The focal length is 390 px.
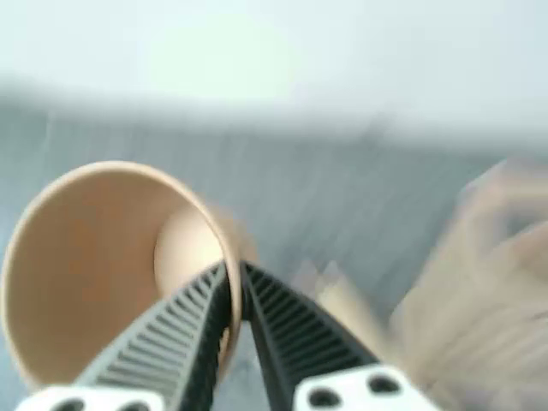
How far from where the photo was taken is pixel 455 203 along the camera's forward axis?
15.61 inches

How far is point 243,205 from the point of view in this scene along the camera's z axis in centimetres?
39.1

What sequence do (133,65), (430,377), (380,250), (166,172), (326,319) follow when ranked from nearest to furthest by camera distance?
(326,319), (430,377), (380,250), (166,172), (133,65)

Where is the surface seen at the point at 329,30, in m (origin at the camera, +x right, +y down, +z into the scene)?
(0.059, -0.185, 0.407)

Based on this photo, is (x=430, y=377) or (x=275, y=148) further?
(x=275, y=148)

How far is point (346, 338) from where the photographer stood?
0.09 m

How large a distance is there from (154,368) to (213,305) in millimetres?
25

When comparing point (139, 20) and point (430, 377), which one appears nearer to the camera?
point (430, 377)

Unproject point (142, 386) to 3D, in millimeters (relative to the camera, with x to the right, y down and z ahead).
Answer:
(-26, 36, 77)

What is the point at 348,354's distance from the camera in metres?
0.09

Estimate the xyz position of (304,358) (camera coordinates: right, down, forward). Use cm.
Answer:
(0.7, 3.3, 8.6)

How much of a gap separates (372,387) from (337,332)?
0.72 inches

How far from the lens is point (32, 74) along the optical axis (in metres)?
0.51

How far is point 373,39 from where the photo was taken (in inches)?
16.08

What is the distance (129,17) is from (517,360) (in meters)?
0.48

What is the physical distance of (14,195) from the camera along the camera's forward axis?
408mm

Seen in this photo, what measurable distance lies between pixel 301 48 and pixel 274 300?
38.0 centimetres

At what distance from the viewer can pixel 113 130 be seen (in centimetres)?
46.0

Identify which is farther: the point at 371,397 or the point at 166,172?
the point at 166,172

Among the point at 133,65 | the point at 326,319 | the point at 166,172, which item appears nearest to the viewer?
the point at 326,319

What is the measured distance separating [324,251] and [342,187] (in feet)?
0.26

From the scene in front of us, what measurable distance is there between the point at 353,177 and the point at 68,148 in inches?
12.72

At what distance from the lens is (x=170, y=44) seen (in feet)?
1.46
